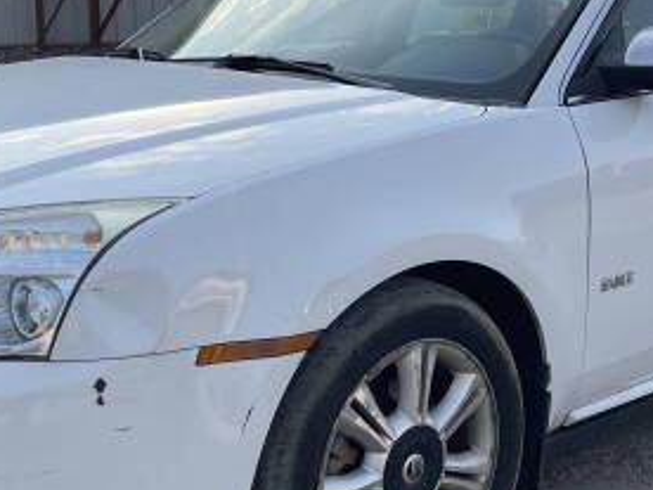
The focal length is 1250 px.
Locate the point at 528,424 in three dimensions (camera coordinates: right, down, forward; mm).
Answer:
(475, 422, 2942)

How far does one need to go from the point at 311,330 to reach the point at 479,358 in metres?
0.53

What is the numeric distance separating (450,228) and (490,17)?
88 cm

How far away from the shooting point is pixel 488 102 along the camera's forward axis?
2880 millimetres

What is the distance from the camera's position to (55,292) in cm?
214

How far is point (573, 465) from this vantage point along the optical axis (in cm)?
364

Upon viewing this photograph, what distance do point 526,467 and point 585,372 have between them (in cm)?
27

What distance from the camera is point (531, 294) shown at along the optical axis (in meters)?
2.78

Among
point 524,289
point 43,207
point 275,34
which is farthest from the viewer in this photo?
point 275,34

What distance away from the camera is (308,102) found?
9.23 feet

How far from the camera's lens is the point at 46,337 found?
2.12 metres

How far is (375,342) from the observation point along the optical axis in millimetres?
2436

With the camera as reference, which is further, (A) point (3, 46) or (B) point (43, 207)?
(A) point (3, 46)

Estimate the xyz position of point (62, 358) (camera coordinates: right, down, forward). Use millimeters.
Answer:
(-444, 191, 2104)

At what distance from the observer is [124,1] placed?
12.7 meters

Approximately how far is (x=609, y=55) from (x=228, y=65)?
998mm

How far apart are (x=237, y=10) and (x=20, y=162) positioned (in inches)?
57.0

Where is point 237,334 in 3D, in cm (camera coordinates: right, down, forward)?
(-16, 16, 222)

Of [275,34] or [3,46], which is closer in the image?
[275,34]

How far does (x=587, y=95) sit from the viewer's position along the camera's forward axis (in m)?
2.99

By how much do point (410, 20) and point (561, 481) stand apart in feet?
4.45

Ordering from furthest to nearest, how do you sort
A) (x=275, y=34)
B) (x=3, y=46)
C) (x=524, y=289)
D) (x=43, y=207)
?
1. (x=3, y=46)
2. (x=275, y=34)
3. (x=524, y=289)
4. (x=43, y=207)

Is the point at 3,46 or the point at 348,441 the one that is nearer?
the point at 348,441
